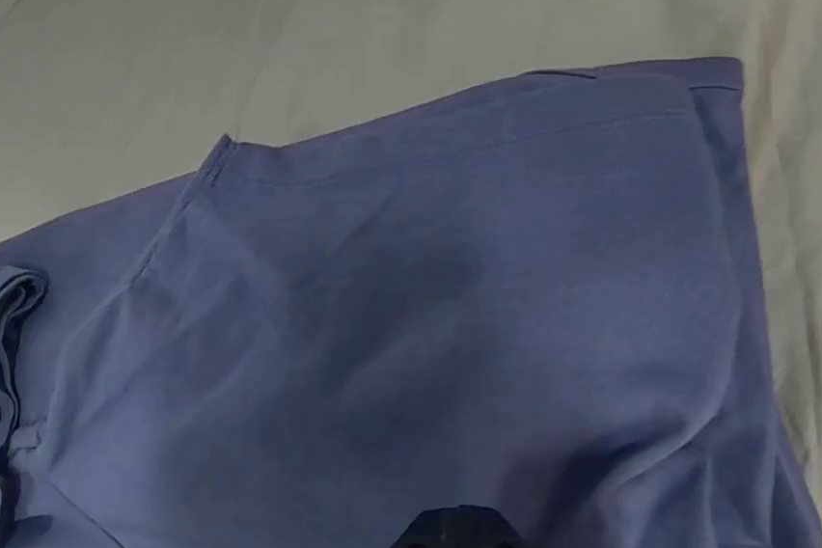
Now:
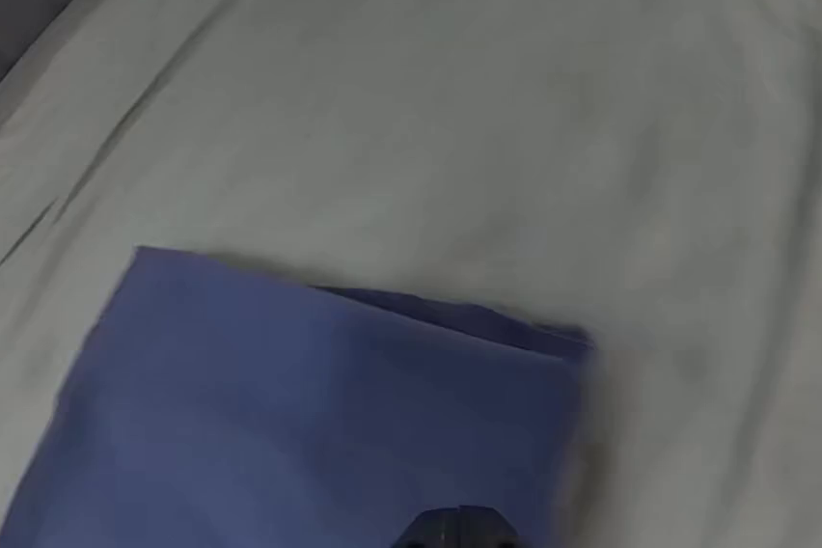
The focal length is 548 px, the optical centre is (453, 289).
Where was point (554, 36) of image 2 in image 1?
[130, 22]
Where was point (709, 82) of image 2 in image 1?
[226, 3]
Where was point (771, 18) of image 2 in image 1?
out of view
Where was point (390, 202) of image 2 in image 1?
[10, 194]
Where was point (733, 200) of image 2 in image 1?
[215, 84]
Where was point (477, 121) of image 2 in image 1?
[66, 111]
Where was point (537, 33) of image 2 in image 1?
[120, 25]
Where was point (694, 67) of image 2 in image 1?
out of view
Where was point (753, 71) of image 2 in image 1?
out of view
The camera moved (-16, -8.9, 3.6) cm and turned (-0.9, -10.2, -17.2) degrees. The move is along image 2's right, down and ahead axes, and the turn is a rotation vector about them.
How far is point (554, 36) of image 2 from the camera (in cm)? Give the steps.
Same point in image 1: (130, 22)
Lens distortion: too large to triangulate
Depth ~ 29.6 cm
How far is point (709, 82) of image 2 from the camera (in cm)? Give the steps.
Same point in image 1: (226, 3)
Lens distortion: too large to triangulate
Depth ~ 25.2 cm
